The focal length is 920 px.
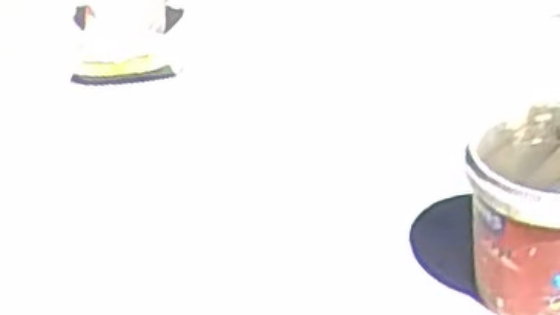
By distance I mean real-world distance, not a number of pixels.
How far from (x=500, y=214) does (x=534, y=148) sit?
16.7cm

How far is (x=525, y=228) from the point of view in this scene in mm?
1417

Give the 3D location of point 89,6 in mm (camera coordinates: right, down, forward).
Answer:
(-467, -369, 2264)

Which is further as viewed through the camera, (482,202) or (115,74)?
(115,74)

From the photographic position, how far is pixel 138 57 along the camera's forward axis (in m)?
2.400

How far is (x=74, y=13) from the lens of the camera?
2.307 meters

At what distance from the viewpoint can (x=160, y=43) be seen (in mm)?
2350

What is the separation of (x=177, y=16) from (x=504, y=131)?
1.135 metres

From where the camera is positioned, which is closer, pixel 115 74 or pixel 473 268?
pixel 473 268

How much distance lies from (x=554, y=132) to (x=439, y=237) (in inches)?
10.57

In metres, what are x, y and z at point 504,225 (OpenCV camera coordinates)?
(0.347, 0.105, 1.425)

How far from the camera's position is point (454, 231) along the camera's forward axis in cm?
159.7

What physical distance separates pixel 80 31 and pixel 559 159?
1.271 m

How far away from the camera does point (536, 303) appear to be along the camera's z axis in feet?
4.842

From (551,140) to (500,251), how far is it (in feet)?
0.698

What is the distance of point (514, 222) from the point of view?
1.409m

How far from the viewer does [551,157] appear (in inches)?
60.23

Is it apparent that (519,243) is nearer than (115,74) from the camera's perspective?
Yes

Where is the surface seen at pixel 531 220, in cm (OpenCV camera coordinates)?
(38.2, 9.6, 139.7)

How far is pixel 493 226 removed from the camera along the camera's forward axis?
1.446 meters

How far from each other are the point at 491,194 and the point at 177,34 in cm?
126.0
